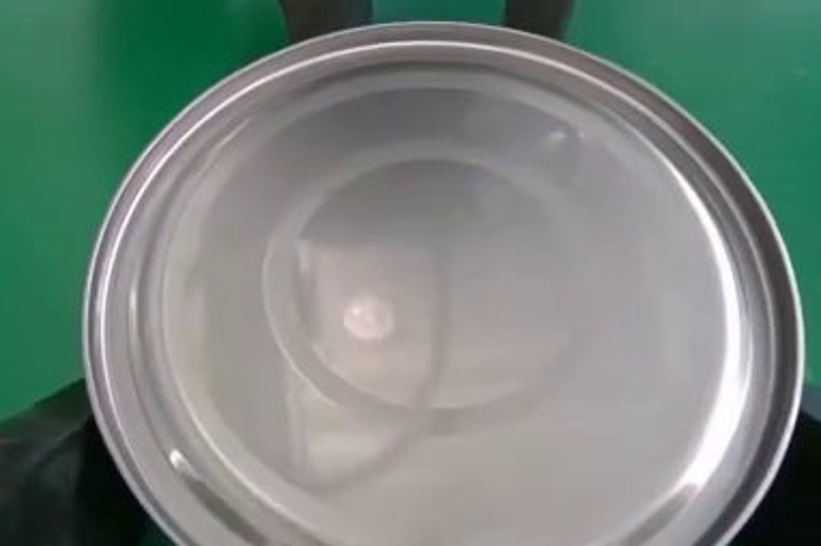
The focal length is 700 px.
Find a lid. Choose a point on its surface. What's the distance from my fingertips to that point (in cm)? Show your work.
Where the fingertips would meet: pixel (442, 386), depth: about 10.9 cm
Lid: pixel (448, 338), depth: about 8.6 cm
Ahead = object depth - fingertip depth = 8.6 - 10.9 = -2.3 cm
Right of the fingertips: about -0.2 cm
Down from the fingertips: about -1.0 cm
Distance = sqrt(ahead^2 + right^2 + down^2) = sqrt((-2.3)^2 + (-0.2)^2 + (-1.0)^2) = 2.5 cm
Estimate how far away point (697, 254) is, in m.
0.084
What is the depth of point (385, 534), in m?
0.076
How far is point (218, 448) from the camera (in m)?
0.079
